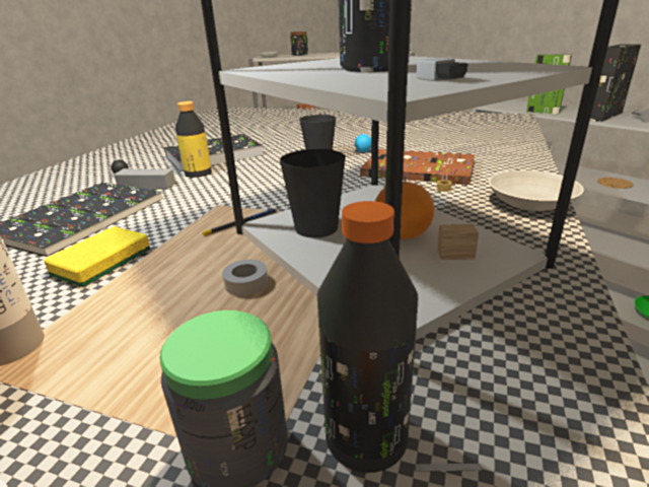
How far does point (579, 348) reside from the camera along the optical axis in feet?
1.339

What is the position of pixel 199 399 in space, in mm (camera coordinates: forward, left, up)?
(256, 75, -94)

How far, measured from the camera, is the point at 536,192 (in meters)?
0.741

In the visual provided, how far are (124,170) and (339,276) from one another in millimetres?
761

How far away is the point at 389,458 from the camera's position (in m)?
0.303

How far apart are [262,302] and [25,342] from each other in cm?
23.9

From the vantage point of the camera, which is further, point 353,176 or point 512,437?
point 353,176

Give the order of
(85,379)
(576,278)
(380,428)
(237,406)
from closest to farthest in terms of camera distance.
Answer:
(237,406)
(380,428)
(85,379)
(576,278)

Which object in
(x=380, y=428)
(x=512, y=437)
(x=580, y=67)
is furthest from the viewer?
(x=580, y=67)

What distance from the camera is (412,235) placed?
56.2cm

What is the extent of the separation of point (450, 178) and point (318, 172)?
0.360 metres

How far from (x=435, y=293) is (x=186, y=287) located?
0.301 m

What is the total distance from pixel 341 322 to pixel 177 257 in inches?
16.30

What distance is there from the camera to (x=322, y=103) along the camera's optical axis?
37.5cm

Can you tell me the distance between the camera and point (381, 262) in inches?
9.62

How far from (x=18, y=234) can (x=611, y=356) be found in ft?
2.597

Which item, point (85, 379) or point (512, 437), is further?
point (85, 379)

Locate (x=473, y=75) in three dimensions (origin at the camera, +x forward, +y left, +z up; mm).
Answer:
(411, -143, 162)

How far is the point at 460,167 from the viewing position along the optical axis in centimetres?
83.8

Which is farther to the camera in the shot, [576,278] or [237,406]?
[576,278]

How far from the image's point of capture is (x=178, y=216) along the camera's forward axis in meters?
0.728

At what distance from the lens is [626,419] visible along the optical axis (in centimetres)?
33.7

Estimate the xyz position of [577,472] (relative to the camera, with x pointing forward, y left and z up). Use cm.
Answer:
(30.0, -17.8, -16.1)
